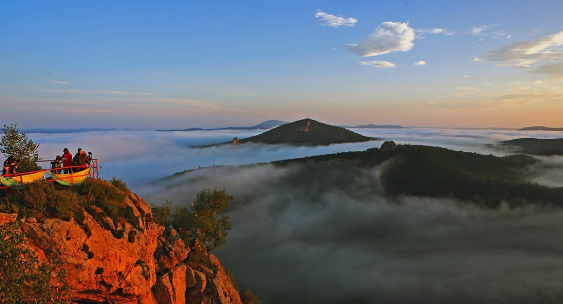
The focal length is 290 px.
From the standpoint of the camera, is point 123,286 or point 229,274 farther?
point 229,274

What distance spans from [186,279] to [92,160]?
14.1 meters

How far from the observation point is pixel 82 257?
1850cm

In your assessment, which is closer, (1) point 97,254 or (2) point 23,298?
(2) point 23,298

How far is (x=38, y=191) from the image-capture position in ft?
60.3

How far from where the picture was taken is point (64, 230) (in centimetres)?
1778

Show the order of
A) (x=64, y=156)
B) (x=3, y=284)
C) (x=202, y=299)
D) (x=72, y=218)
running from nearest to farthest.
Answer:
1. (x=3, y=284)
2. (x=72, y=218)
3. (x=64, y=156)
4. (x=202, y=299)

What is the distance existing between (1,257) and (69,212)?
5.77 metres

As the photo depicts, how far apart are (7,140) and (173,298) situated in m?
19.0

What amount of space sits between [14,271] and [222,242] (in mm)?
25249

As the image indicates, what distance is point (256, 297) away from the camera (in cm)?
4269

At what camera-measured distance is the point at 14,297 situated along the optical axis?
12.9 meters

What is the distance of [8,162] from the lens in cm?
2128

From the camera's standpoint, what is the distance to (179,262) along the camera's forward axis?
97.0 feet

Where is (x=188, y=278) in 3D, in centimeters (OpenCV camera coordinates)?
(-916, 1249, 2903)

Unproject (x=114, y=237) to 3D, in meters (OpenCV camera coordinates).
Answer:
(-11.76, 6.06, 20.72)

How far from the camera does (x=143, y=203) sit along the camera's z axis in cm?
2694

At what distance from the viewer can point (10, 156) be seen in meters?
24.2

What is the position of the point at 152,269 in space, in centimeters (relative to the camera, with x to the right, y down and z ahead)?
(-1077, 982, 2464)

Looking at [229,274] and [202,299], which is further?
[229,274]

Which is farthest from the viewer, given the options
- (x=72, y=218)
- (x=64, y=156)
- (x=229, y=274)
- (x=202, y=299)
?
(x=229, y=274)

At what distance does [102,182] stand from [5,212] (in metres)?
6.22

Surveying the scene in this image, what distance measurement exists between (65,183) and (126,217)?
4781 millimetres
